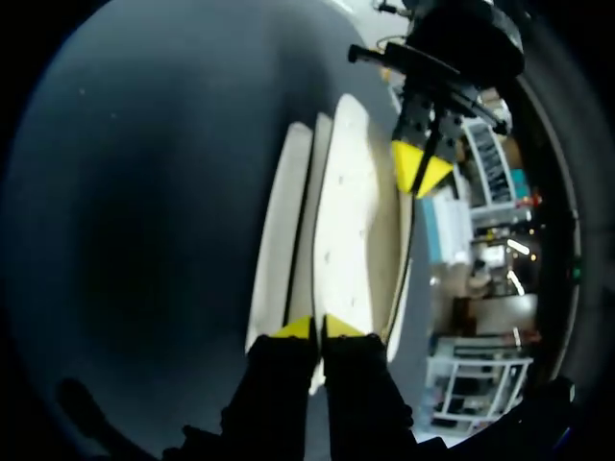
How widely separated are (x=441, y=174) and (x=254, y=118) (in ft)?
0.53

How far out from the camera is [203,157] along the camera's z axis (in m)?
0.12

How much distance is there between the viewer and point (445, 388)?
2279mm

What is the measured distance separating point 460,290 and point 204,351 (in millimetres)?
4409

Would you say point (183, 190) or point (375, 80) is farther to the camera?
point (375, 80)

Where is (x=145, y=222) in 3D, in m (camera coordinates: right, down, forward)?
(-0.098, -0.010, 0.086)

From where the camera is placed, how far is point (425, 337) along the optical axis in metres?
0.37

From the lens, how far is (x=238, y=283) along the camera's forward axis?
0.410 feet

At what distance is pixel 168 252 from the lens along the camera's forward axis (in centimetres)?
9.5

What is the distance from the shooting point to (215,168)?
121mm

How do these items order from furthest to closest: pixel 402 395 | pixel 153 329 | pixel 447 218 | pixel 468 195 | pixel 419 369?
pixel 468 195 > pixel 447 218 > pixel 419 369 > pixel 402 395 > pixel 153 329

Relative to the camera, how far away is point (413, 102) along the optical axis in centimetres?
11.9

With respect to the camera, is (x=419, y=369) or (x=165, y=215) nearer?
(x=165, y=215)

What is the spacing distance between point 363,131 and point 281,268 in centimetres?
14.1

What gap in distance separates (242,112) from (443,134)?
16.6 centimetres

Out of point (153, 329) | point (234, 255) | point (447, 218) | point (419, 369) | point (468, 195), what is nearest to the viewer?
point (153, 329)

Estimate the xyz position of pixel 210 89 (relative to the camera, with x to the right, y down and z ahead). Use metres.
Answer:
(-0.087, -0.122, 0.117)

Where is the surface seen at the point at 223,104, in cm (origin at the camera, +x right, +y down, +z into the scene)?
(-7.6, -10.9, 12.5)

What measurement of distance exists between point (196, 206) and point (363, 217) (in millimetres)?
118

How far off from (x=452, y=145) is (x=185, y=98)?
21.5cm

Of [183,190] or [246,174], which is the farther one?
[246,174]

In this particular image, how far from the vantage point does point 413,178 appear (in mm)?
143

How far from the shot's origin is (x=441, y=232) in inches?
55.61
